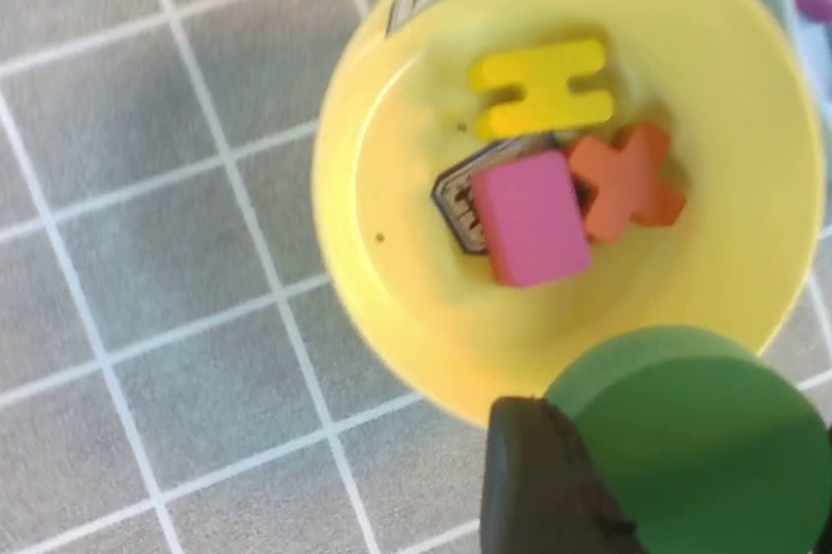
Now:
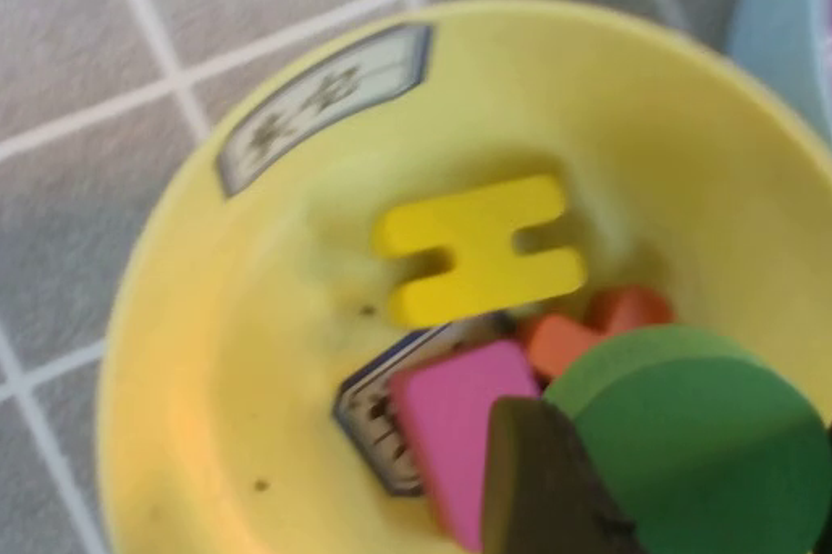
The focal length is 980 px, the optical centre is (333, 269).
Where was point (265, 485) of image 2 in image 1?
[383, 238]
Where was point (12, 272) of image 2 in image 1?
[226, 81]
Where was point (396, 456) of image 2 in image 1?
[471, 227]
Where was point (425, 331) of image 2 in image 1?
[501, 142]
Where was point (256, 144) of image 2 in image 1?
[411, 0]
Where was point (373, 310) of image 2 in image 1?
[465, 127]
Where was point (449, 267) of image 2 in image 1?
[521, 98]
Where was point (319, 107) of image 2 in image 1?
out of view
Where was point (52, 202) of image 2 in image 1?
[255, 36]
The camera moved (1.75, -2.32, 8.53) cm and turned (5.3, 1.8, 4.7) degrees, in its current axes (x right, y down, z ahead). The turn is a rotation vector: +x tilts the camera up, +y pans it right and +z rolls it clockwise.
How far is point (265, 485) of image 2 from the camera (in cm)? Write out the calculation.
Same point in image 1: (383, 238)
Lens distortion: small
Without the rotation = (383, 238) rotated by (-5.3, -1.8, -4.7) degrees = (353, 326)
Parallax in y = 326 − 485 = -159 px
Pixels from centre = 326 − 269 = 57 px
Depth = (focal length × move down − pixels from centre × move ahead) / parallax = (980 × (-2.32) − 57 × 8.53) / (-159) = (-2273.6 − 486.21) / (-159) = -2759.81 / (-159) = 17.4 cm
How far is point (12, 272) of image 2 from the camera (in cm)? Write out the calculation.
Same point in image 1: (226, 81)
Lens distortion: small
Without the rotation = (226, 81) rotated by (-5.3, -1.8, -4.7) degrees = (185, 183)
Parallax in x = 185 − 12 = 173 px
Pixels from centre = 185 − 333 = -148 px
Depth = (focal length × move right − pixels from centre × move ahead) / parallax = (980 × 1.75 − (-148) × 8.53) / 173 = (1715 − (-1262.44)) / 173 = 2977.44 / 173 = 17.2 cm
